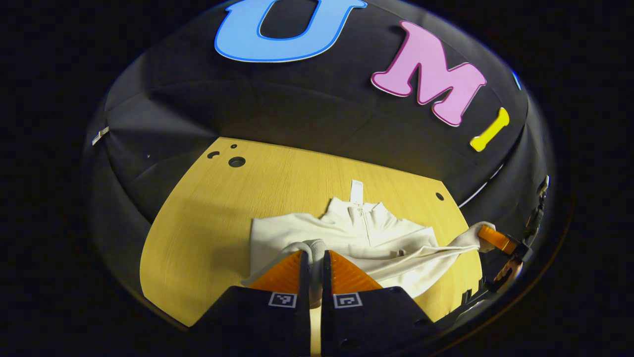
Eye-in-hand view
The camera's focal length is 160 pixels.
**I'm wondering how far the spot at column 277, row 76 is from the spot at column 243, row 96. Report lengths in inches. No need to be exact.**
5 inches

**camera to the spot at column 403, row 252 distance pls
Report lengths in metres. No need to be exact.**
0.33 metres

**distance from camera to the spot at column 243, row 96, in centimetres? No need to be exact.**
34 centimetres

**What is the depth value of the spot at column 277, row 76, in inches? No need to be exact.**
11 inches

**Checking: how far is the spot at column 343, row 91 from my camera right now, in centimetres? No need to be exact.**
32 centimetres

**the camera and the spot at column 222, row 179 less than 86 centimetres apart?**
Yes

